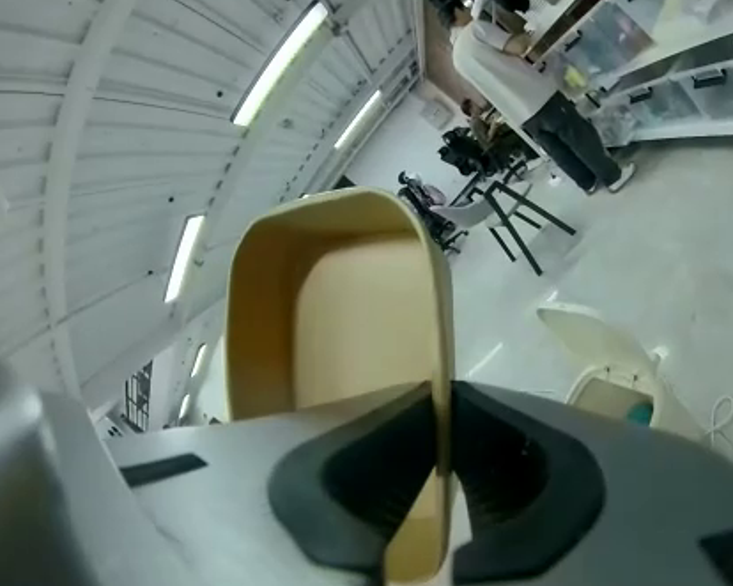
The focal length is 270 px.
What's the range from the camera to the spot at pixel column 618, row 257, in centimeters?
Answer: 88.1 centimeters.
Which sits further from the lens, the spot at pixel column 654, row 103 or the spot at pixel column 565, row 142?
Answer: The spot at pixel column 565, row 142.
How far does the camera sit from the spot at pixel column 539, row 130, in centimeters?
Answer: 114.7 centimeters.
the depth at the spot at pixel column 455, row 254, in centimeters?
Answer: 335.8 centimeters.
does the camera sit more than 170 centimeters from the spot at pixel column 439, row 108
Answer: Yes.
